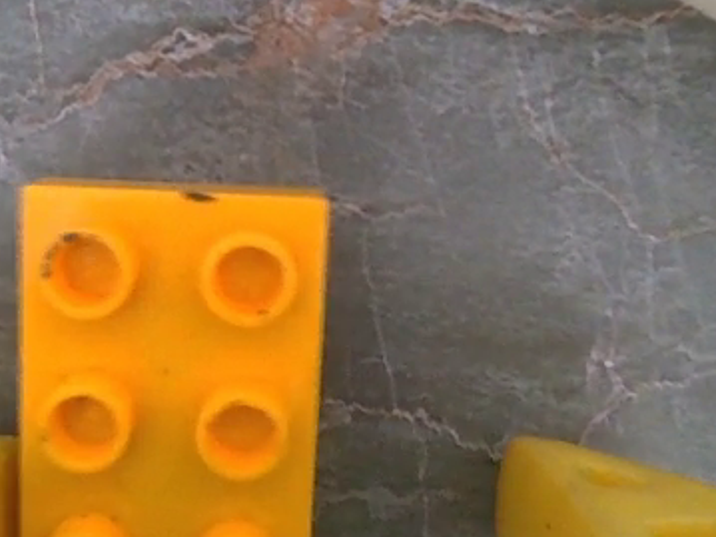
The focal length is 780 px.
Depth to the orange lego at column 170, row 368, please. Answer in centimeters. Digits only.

7.9

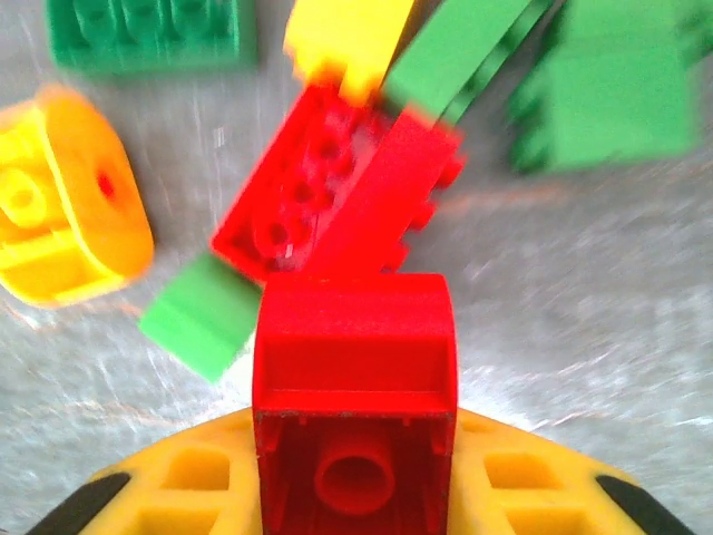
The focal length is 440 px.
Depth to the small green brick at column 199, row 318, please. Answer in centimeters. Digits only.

14.1

